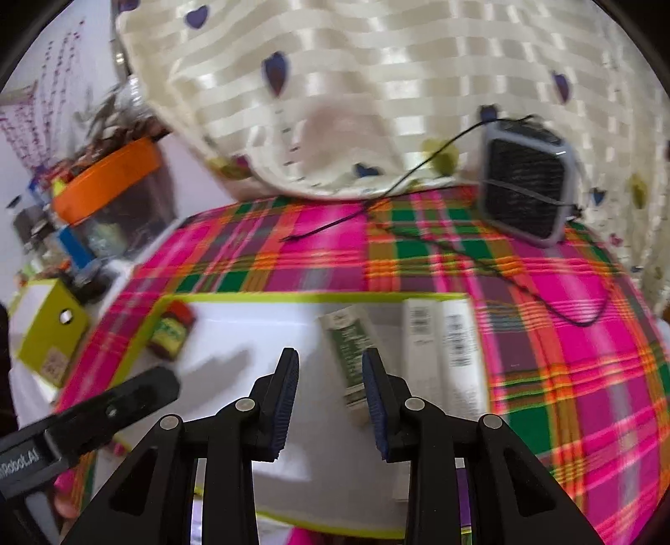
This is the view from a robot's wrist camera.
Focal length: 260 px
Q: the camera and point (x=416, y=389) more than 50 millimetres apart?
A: yes
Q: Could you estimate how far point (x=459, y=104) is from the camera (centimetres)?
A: Roughly 27 centimetres.
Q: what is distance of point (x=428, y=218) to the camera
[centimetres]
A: The camera is 31 centimetres from point (x=428, y=218).
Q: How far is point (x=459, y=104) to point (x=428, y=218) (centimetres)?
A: 19 centimetres
